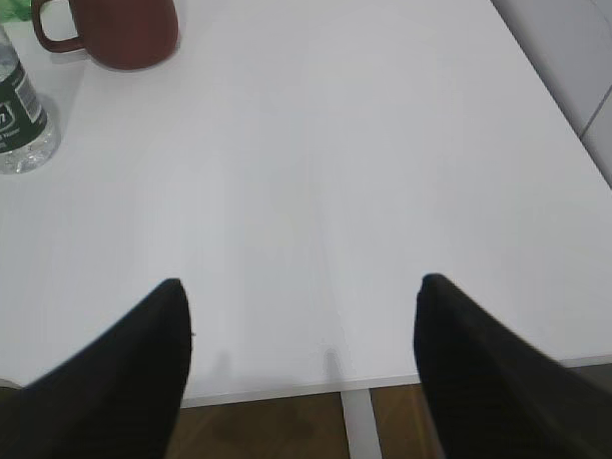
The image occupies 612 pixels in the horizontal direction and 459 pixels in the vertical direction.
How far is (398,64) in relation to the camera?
426mm

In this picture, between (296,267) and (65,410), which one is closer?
(65,410)

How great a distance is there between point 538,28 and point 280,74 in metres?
0.238

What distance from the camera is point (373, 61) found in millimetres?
428

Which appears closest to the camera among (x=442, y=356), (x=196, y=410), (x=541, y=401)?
(x=541, y=401)

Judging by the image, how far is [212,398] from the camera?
27.6 cm

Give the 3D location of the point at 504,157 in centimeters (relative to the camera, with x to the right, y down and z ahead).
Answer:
(14.9, -5.4, 36.8)

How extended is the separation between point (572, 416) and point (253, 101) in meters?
0.368

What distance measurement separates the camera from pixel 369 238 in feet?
1.085

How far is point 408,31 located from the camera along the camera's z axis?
451 millimetres

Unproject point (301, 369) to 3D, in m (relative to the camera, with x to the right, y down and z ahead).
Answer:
(-0.002, 0.079, 0.283)

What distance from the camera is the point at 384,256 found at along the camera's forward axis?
1.060 ft

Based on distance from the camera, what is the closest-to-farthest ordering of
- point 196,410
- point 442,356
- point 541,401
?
point 541,401 → point 442,356 → point 196,410

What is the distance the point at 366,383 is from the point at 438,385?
0.182 meters

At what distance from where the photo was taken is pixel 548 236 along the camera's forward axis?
33.1 cm

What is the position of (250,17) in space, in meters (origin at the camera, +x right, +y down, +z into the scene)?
(-0.052, -0.201, 0.462)

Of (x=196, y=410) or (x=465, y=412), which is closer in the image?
(x=465, y=412)

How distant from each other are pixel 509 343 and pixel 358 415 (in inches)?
7.96

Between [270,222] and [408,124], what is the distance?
0.140m

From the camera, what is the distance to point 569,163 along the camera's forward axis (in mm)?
365

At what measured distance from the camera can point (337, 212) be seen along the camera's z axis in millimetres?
342

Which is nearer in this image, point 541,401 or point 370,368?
point 541,401

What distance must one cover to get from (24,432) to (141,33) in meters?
0.393
